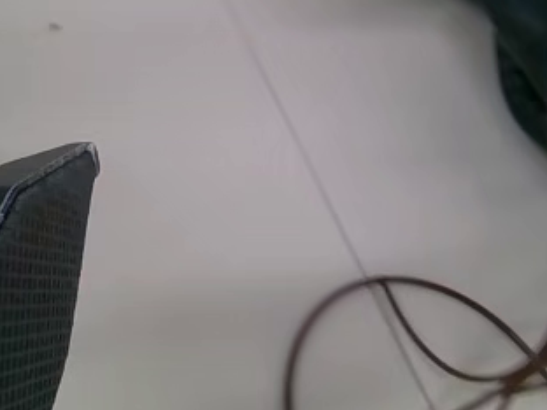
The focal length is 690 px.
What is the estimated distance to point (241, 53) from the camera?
1.487 ft

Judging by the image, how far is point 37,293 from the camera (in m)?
0.079

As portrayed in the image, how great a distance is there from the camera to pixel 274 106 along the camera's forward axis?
44.2 cm

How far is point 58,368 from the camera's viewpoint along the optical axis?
0.283 ft

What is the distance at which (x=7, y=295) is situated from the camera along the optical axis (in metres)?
0.071

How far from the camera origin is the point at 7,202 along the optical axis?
73 mm

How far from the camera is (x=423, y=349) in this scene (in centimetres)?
36.9

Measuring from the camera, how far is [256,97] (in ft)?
1.442

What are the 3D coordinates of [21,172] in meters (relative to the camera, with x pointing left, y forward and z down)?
(0.031, 0.084, -0.004)

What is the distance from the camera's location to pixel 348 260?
39.6 centimetres
